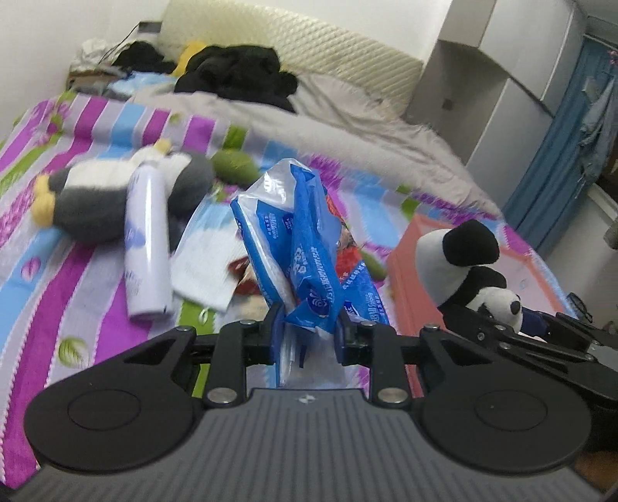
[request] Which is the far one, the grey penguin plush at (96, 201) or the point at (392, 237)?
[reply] The point at (392, 237)
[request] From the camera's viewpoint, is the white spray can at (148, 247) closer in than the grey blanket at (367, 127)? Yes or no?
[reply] Yes
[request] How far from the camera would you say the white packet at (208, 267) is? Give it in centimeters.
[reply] Around 38.1 cm
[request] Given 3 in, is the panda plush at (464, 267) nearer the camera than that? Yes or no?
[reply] No
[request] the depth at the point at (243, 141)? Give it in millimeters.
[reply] Around 656 mm
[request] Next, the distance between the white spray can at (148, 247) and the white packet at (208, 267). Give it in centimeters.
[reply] Around 9.6 cm
